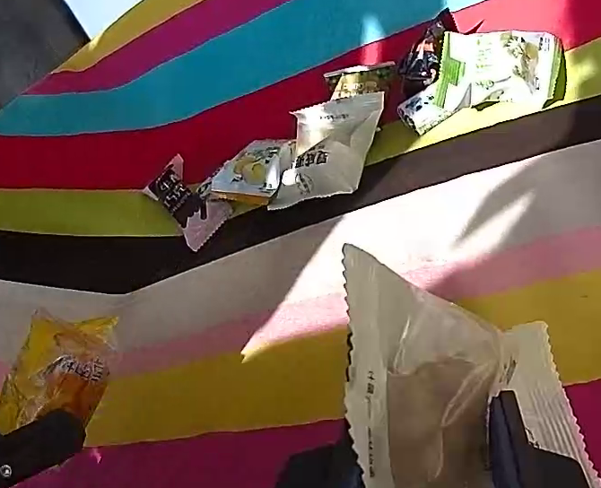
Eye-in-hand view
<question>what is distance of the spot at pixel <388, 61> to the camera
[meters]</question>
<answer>Somewhere near 0.348 meters.</answer>
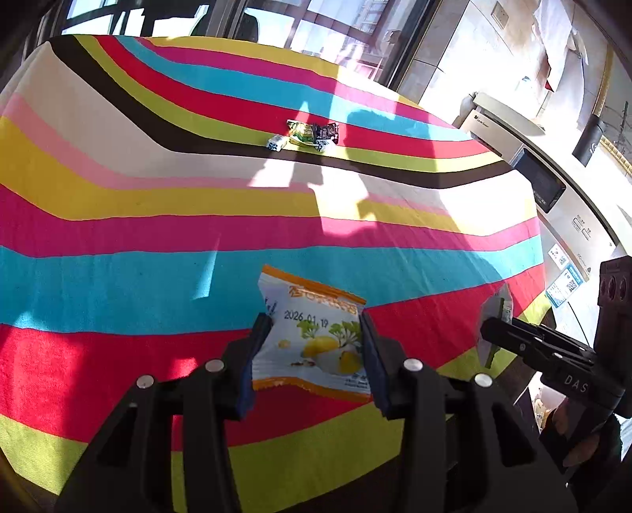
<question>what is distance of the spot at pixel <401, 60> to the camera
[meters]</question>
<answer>Somewhere near 0.526 meters.</answer>
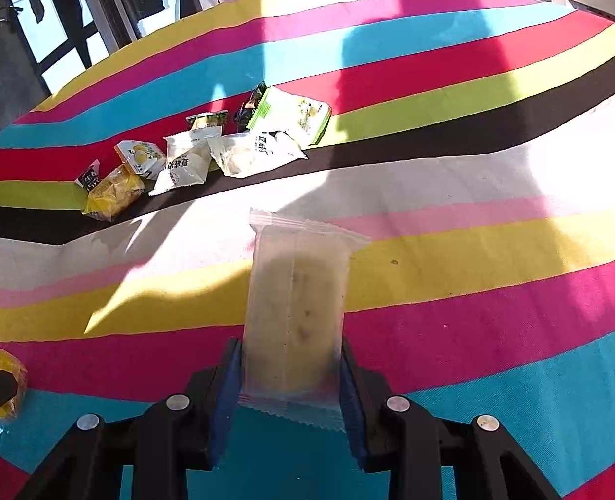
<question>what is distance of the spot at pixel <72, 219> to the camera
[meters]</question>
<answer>Somewhere near 0.278 meters.</answer>
